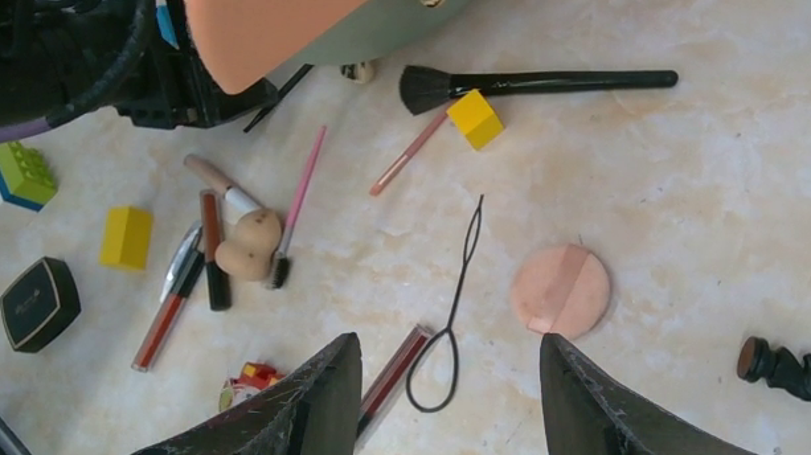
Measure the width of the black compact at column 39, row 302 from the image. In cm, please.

7.1

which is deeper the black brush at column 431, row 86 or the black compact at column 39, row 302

black compact

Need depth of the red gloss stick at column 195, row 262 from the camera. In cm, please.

45.4

